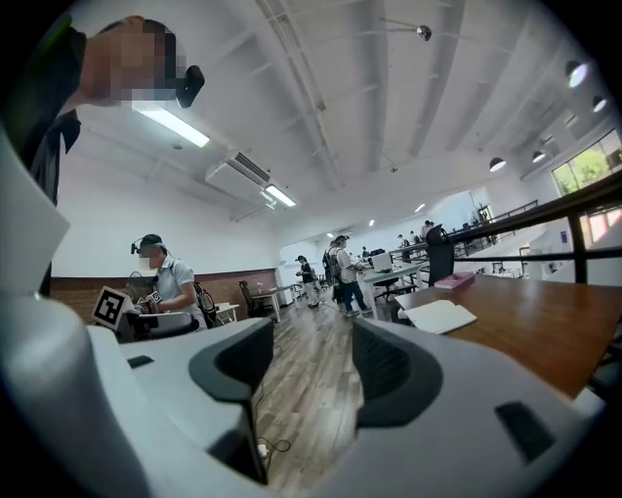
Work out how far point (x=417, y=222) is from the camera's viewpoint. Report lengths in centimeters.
424
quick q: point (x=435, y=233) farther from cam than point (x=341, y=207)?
No
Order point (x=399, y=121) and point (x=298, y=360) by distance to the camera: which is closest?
point (x=298, y=360)
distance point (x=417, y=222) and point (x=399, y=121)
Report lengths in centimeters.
313
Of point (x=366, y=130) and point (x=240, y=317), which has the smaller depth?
point (x=366, y=130)
